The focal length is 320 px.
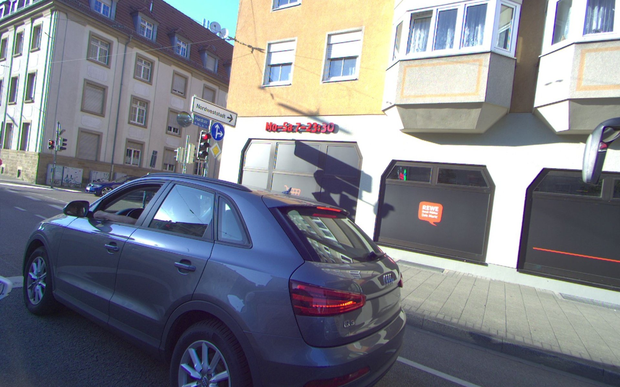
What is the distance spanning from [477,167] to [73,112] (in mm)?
25659

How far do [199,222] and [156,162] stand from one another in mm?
27876

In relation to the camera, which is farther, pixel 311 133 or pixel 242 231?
pixel 311 133

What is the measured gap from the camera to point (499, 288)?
22.8 ft

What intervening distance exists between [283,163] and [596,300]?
9.15 meters

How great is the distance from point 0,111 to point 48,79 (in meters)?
8.06

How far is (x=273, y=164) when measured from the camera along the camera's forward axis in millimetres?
11507

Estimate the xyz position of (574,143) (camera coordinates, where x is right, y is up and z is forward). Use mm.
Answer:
(6040, 1310, 7322)

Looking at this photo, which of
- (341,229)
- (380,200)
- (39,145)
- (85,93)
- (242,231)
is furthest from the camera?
(85,93)

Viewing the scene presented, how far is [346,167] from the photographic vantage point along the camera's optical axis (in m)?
10.1

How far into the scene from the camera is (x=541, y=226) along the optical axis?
7604 mm

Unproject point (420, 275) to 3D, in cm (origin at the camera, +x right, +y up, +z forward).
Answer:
(256, -166, 746)

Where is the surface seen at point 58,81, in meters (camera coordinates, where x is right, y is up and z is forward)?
(-16.98, 7.81, 21.39)

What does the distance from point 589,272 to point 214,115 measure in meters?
10.8

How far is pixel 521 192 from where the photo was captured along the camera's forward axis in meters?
7.77

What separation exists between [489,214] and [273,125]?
7417mm

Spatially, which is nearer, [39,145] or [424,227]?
[424,227]

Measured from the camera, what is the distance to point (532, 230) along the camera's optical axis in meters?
7.69

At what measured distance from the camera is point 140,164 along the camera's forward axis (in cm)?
2670

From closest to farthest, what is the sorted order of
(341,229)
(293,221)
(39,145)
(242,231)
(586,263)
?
(293,221) → (341,229) → (242,231) → (586,263) → (39,145)

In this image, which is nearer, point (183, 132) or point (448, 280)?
point (448, 280)

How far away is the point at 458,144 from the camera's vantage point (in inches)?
336

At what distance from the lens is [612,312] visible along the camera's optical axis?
242 inches
